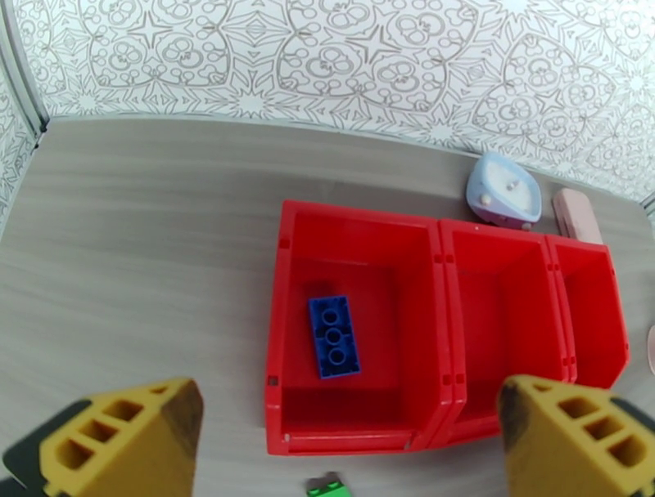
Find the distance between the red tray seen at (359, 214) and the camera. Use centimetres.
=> 24.7 centimetres
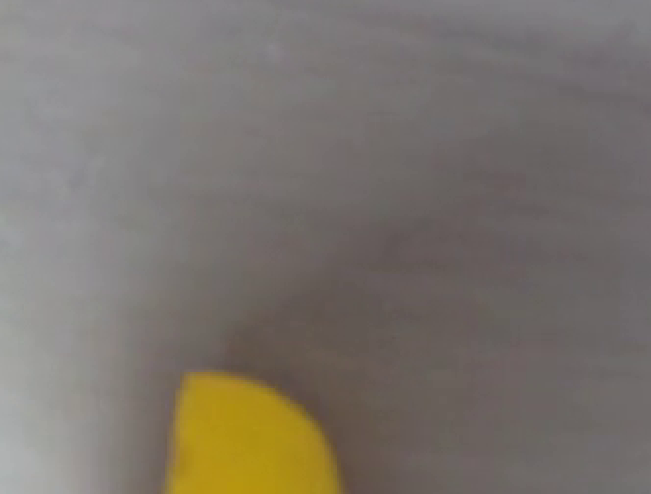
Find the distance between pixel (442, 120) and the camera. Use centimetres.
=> 9.5 centimetres
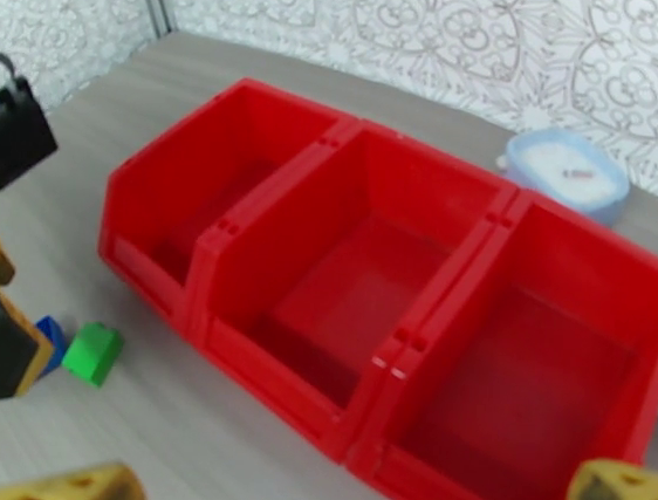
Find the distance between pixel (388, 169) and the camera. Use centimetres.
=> 32.5 centimetres
